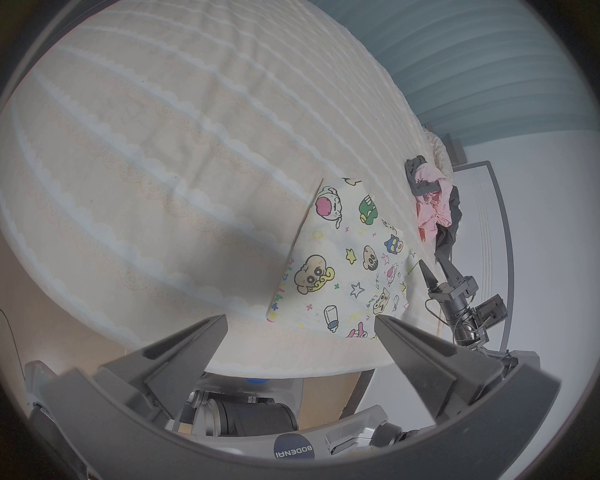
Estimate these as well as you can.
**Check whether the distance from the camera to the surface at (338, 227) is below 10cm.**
No.

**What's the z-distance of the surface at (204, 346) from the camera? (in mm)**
67mm.

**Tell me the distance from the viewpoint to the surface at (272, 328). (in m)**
0.173m.

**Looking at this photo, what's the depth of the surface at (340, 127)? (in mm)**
271mm.

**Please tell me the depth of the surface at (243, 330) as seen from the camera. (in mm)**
155mm.

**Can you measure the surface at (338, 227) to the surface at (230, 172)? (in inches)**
5.6in.

